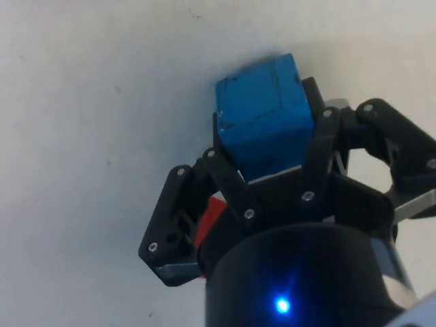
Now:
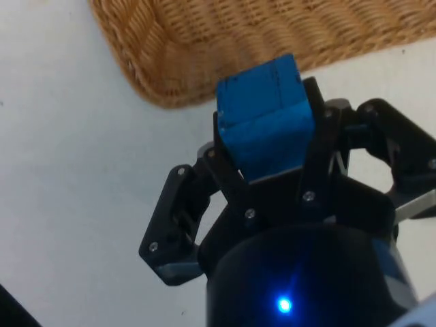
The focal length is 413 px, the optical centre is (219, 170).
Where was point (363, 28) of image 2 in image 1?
out of view
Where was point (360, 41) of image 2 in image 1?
out of view
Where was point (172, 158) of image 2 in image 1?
[99, 99]
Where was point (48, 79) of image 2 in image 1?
out of view
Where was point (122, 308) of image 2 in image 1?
[71, 316]
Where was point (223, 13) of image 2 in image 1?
out of view
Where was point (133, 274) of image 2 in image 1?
[75, 274]
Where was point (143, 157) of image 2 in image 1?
[50, 97]
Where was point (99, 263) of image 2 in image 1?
[23, 261]
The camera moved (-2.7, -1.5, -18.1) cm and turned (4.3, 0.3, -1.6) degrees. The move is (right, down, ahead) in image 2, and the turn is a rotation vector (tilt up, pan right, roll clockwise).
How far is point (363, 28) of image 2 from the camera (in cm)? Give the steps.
In image 1: out of view, so can't triangulate
Estimated depth ≈ 32.0 cm
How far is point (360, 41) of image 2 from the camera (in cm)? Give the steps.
In image 1: out of view, so can't triangulate
Estimated depth ≈ 31.4 cm
